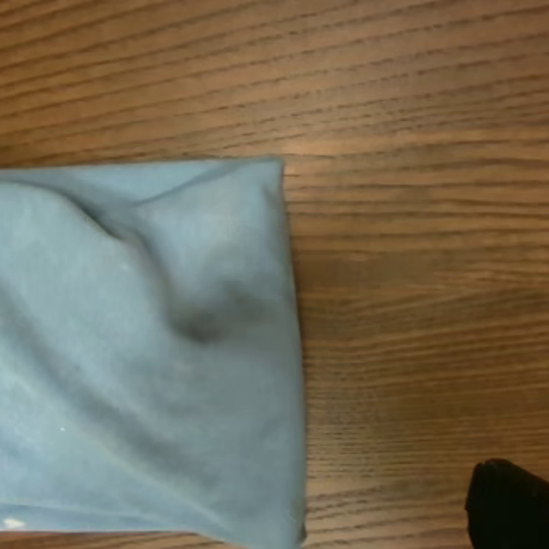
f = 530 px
Q1. From the tips of the fingers, how far is it to the cloth at pixel x=58, y=325? Give it in millimetres.
A1. 184 mm

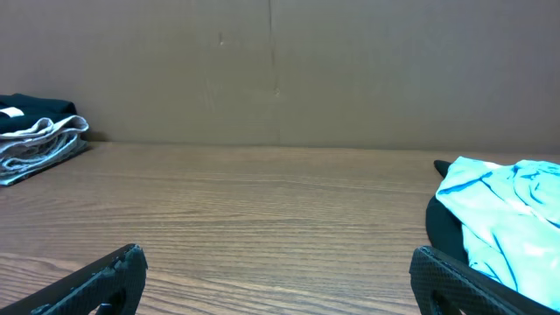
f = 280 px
Q2. From the tips of the fingers, how far is it to the blue cloth at pixel x=502, y=198? Give it in millimetres.
A2. 441 mm

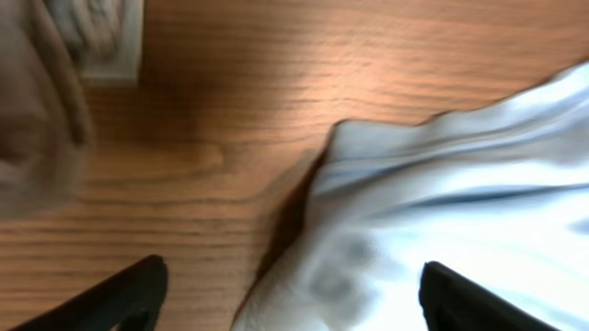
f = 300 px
Q3. From the tips of the fingers, how far is it to the beige garment at pixel x=31, y=156? Give it in millimetres.
A3. 117 mm

